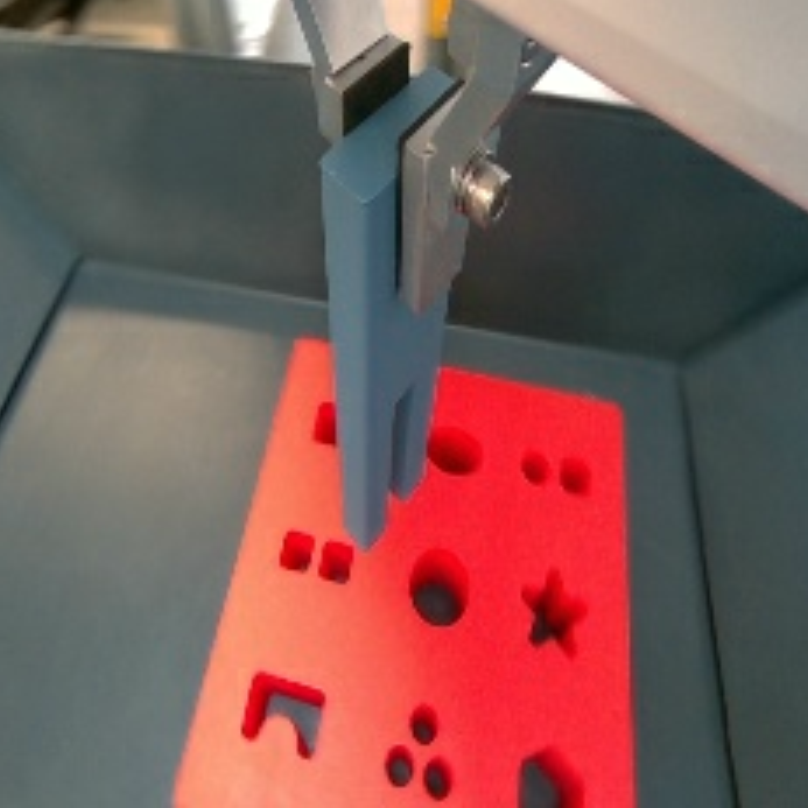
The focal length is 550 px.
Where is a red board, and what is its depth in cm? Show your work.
Pixel: (477, 655)
Edges: (236, 575), (624, 575)
Size in the image = 624 - 236 = 388 px
Actual size ~ 22.8 cm
Depth = focal length * actual size / size in the image = 550 * 22.8 / 388 = 32.3 cm
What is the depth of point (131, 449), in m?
0.417
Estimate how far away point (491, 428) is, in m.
0.361
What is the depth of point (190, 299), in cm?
47.9
